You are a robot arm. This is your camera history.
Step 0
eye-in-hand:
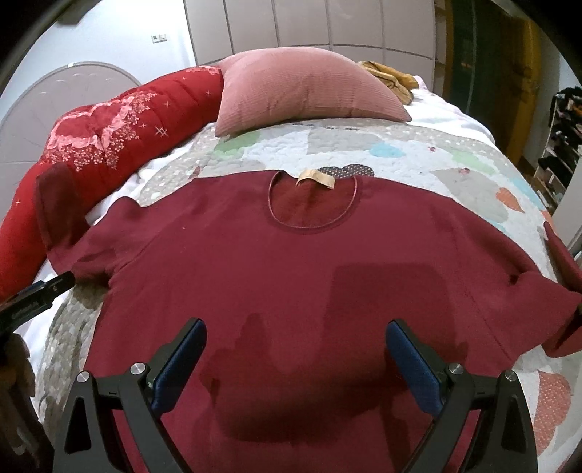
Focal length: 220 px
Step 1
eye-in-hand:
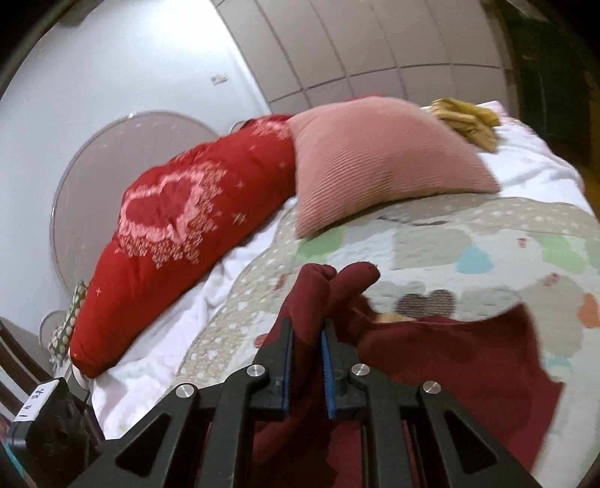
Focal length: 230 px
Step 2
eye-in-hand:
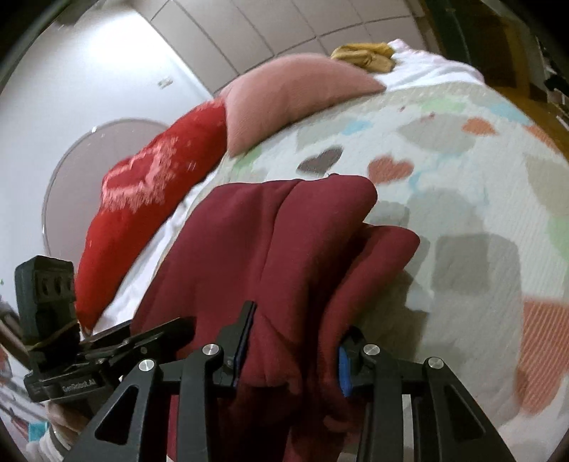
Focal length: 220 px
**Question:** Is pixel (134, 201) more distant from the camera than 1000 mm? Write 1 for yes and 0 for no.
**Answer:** 0

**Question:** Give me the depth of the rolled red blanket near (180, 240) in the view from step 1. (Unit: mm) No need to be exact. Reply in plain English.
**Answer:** Looks like 429 mm.

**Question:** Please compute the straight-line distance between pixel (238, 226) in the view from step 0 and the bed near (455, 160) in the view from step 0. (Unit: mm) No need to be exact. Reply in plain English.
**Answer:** It's about 353 mm.

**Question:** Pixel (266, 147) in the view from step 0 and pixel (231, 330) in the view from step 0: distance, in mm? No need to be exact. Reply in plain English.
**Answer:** Somewhere around 292 mm.

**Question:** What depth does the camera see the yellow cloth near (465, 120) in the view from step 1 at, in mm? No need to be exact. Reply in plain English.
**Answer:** Maybe 414 mm.

